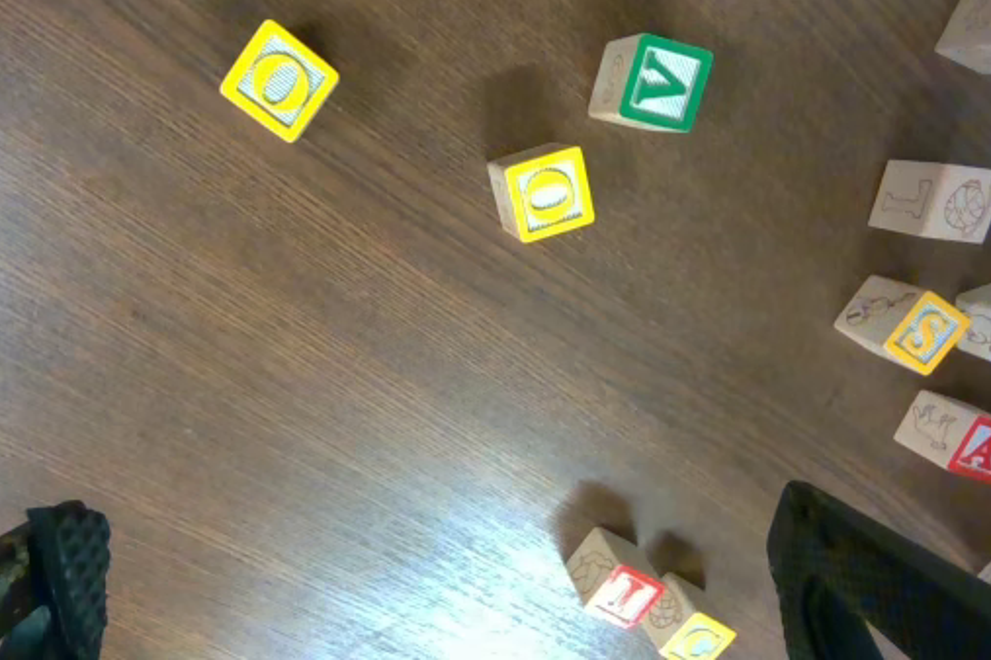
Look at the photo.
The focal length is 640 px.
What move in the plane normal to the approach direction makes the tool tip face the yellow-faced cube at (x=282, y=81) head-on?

Left by 4.7 centimeters / up by 4.7 centimeters.

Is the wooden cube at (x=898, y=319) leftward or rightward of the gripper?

Right.

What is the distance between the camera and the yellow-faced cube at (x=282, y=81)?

21.8 centimeters.

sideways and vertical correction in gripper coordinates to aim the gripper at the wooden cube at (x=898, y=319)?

Right by 21.1 centimeters / down by 5.4 centimeters.

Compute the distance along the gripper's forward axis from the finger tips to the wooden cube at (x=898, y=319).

17.7 centimeters.

